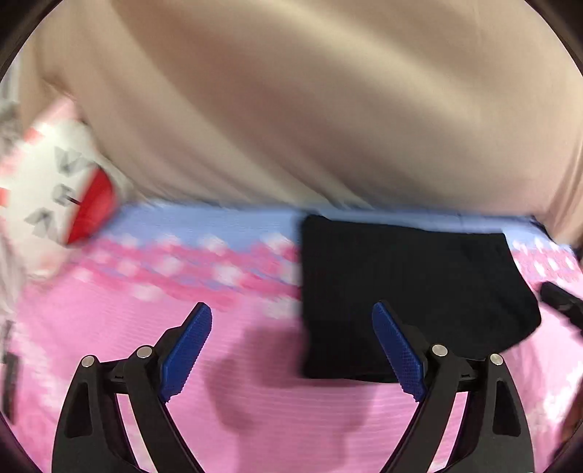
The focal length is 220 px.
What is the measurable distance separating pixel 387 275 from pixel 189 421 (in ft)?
0.878

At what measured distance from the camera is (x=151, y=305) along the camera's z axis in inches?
10.07

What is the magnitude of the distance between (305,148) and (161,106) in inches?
8.97

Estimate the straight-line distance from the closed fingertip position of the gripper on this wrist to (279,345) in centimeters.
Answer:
11.2

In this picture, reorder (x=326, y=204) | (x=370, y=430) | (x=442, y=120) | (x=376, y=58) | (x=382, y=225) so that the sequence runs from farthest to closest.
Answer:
(x=326, y=204) > (x=382, y=225) > (x=442, y=120) > (x=376, y=58) > (x=370, y=430)

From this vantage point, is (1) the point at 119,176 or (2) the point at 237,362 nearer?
(2) the point at 237,362

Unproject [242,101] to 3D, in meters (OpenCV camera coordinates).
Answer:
(-0.063, -0.178, 0.236)

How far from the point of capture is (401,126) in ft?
0.719

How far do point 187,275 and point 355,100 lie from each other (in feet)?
1.028

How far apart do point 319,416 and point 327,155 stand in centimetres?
30.1

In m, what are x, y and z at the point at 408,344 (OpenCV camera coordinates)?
(0.046, 0.040, 0.074)

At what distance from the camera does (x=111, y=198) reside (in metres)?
0.365

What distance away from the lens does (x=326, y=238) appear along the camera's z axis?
0.308m

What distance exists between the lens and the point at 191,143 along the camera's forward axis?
0.297m

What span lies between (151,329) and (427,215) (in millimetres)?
462

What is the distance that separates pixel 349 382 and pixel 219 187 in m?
0.343

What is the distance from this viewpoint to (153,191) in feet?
1.336

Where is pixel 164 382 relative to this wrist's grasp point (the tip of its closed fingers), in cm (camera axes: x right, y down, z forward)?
(-4.4, 1.3, -7.3)

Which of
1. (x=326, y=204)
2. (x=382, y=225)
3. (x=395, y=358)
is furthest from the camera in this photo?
(x=326, y=204)

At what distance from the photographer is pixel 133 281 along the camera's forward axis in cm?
28.9

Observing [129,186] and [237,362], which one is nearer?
[237,362]

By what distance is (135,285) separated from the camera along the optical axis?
28.3cm

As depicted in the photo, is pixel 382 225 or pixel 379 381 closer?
pixel 379 381

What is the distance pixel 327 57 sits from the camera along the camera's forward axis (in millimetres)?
171

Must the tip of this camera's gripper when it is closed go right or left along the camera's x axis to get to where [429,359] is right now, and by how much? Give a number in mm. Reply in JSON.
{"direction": "right", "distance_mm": 51}

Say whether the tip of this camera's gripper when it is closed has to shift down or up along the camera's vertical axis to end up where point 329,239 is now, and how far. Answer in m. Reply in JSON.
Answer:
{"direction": "up", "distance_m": 0.042}

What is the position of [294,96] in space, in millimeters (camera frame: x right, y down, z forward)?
(3, -169, 220)
